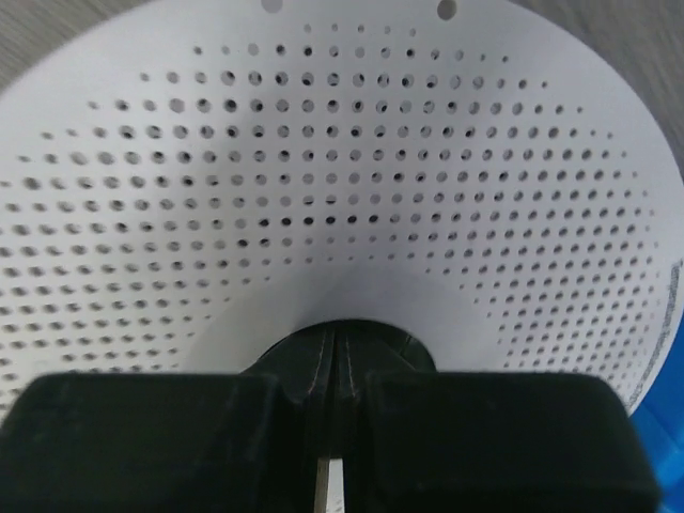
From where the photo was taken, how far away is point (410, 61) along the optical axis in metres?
0.100

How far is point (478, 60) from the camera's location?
10.2 centimetres

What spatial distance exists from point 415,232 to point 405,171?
0.77 inches

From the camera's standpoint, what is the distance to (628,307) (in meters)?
0.154

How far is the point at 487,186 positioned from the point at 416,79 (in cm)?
3.7

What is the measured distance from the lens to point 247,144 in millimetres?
97

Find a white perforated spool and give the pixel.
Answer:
[322, 160]

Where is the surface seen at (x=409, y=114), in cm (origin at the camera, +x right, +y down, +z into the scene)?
(1.6, -3.5, 10.3)

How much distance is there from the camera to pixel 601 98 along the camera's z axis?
0.371ft

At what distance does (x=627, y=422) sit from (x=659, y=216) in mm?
136

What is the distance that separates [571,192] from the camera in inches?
5.10

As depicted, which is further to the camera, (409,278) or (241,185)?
(409,278)

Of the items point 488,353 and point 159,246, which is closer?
point 159,246

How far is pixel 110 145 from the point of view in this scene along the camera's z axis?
0.310ft

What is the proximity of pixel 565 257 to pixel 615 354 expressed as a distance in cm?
5.5

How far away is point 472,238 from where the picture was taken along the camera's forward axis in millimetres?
126

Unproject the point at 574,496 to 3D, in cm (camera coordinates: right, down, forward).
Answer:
(1.6, 1.7, 2.9)
